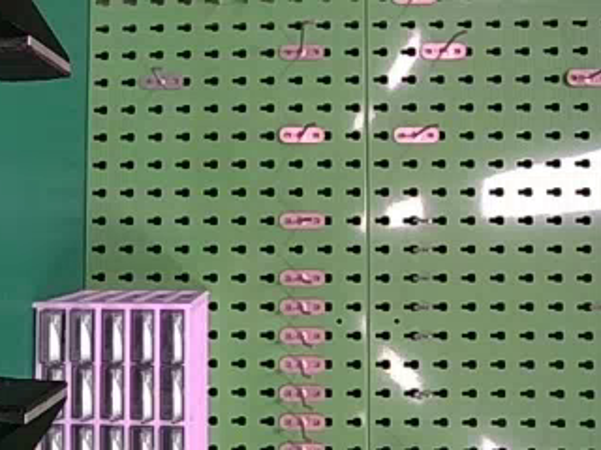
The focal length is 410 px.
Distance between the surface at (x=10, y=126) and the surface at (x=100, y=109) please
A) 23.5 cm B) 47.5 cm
A

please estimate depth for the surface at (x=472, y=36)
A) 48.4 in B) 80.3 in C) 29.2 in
C

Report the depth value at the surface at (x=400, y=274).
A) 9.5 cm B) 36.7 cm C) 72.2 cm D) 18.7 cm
C

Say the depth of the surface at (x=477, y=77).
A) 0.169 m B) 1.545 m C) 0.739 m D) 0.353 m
C

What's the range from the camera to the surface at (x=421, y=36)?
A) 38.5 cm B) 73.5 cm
B

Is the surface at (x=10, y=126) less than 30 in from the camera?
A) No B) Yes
B

